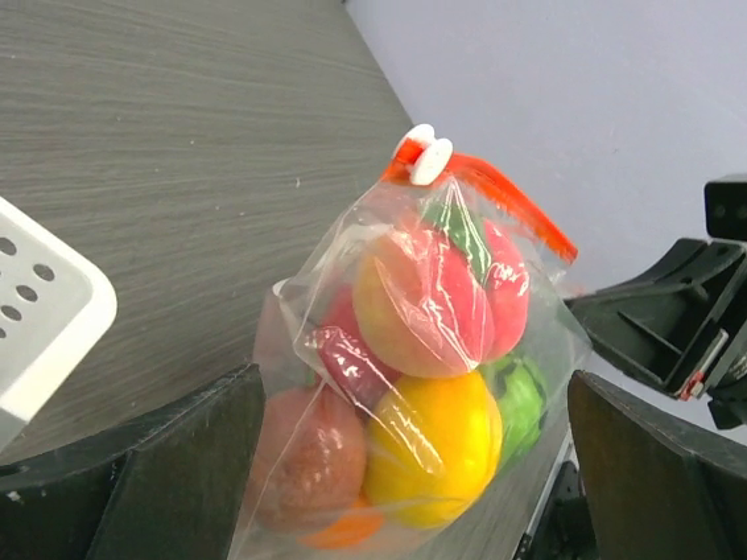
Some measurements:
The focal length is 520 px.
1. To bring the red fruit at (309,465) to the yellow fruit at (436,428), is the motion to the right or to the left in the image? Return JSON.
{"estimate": "right"}
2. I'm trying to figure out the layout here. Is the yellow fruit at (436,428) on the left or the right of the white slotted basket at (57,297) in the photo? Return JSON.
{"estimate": "right"}
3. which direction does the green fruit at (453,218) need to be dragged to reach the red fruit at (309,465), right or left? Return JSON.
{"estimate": "left"}
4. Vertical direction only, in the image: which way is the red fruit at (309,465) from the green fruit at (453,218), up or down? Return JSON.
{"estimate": "down"}
